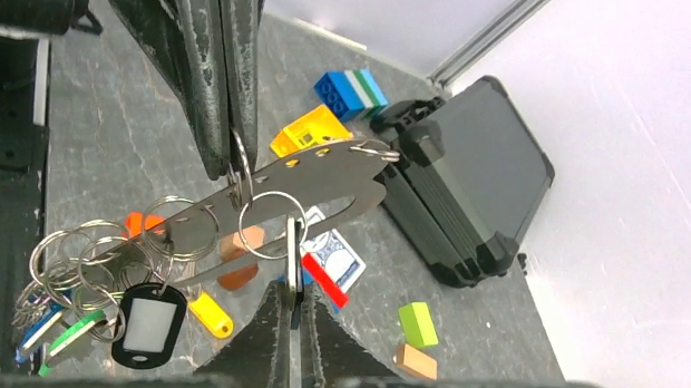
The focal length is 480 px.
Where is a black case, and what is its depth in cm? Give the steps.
Location: (469, 178)
Endpoints: (423, 113), (514, 259)
Size in the image = √((514 - 423)² + (259 - 113)²) = 172 px
Actual size ≈ 20.9 cm
Depth = focal length × actual size / size in the image = 480 × 20.9 / 172 = 58.3 cm
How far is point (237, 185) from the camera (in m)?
0.133
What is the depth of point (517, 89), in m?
0.859
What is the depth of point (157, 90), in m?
0.506
